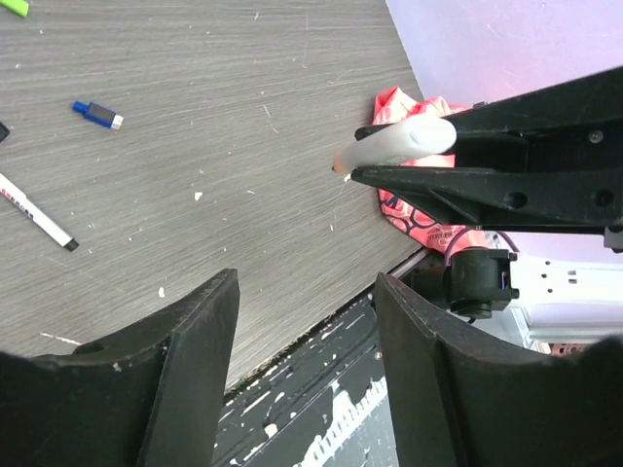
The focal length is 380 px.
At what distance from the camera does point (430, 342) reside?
0.079m

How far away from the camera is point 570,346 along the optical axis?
795 mm

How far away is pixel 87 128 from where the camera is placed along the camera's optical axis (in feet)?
1.133

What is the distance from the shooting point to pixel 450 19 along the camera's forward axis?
68.9 cm

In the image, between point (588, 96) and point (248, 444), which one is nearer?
point (588, 96)

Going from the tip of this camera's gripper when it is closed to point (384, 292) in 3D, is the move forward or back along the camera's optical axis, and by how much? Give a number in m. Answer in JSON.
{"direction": "back", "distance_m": 0.027}

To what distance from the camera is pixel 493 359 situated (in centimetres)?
6.2

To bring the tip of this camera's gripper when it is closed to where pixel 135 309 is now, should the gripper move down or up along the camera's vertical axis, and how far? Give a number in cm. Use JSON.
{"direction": "down", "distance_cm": 5.0}

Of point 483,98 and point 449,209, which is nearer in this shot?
point 449,209

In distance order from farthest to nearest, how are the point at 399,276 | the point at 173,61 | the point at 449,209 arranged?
the point at 399,276 > the point at 173,61 > the point at 449,209

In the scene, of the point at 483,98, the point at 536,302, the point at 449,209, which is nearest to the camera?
the point at 449,209

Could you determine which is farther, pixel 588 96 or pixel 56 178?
pixel 56 178

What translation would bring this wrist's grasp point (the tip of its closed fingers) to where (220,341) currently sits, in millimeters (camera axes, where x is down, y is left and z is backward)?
(14, 24, 38)

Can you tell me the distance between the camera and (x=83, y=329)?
0.314 metres

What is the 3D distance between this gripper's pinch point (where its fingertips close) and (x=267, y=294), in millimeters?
288

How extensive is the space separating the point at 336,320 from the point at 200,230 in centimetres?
20.6

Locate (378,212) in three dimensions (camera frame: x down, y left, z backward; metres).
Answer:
(-0.034, -0.100, -0.576)

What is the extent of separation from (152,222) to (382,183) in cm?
25.1

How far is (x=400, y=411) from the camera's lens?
10.0 centimetres

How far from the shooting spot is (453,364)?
2.52 inches

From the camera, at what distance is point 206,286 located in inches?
4.83

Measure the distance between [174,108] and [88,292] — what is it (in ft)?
0.675

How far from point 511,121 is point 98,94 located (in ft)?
1.164

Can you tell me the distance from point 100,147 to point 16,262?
12.2 cm

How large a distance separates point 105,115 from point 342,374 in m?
0.381

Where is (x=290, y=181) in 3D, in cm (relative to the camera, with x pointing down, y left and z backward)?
(-6.8, 2.7, -48.3)

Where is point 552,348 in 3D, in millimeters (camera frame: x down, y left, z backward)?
(249, -527, -826)
